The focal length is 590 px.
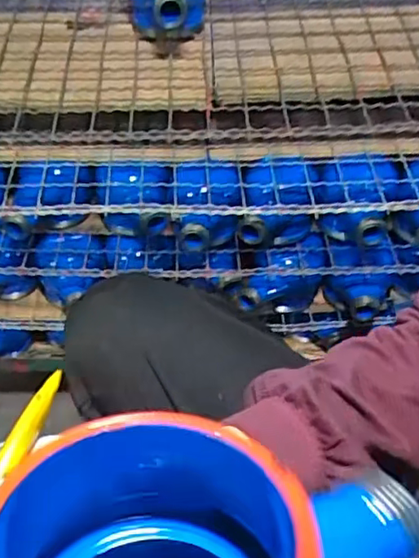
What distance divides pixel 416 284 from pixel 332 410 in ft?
1.653

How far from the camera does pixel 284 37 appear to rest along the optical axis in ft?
2.269

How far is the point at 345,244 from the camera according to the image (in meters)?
0.721

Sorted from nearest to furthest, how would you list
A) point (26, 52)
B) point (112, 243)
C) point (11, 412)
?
point (26, 52) < point (112, 243) < point (11, 412)

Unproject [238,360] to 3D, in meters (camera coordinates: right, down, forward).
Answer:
(0.023, 0.065, 0.461)

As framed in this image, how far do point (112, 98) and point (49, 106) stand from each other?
6.6 cm

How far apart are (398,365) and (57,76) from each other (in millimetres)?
458

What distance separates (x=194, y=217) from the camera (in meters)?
0.619

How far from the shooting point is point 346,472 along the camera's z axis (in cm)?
32.8

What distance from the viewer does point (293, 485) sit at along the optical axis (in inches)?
5.49

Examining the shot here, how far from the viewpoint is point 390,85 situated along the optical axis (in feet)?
2.048

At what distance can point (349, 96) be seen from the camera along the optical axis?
617 millimetres

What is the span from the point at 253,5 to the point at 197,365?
1.645ft

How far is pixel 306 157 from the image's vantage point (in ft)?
2.268

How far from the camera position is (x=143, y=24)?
0.667 metres

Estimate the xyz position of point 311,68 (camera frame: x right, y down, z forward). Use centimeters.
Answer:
(10.4, -21.5, 64.7)

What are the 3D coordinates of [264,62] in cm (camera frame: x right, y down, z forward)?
(5.6, -22.5, 65.5)

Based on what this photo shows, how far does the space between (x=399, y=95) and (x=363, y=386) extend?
372 mm

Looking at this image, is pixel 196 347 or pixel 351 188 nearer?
pixel 196 347

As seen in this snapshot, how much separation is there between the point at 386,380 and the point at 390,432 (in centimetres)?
3.0

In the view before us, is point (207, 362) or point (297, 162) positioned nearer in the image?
point (207, 362)

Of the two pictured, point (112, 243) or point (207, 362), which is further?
point (112, 243)

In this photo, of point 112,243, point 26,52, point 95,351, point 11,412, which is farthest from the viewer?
point 11,412
